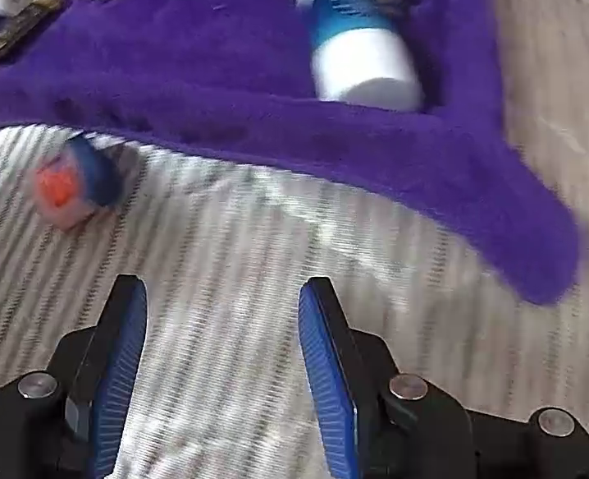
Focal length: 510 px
### The surface at [64, 381] and the surface at [528, 129]: which one is nearer to the camera? Answer in JSON.
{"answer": "surface at [64, 381]"}

### The surface at [284, 4] or the surface at [279, 306]: which one is nearer the camera? Answer in JSON.
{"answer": "surface at [279, 306]"}

### Is the surface at [408, 194] less than 10 cm out from the lens? Answer in JSON.
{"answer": false}

### Could you check if the surface at [201, 385] is closer to the camera than 30 cm? Answer in JSON.
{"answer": true}

### Range to the surface at [465, 277] (centimeters)? Answer in JSON.
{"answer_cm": 17.9}

### What's the spatial distance between the surface at [528, 129] and the surface at [279, 306] (centimeters)? Answer in JSON.
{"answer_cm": 13.2}

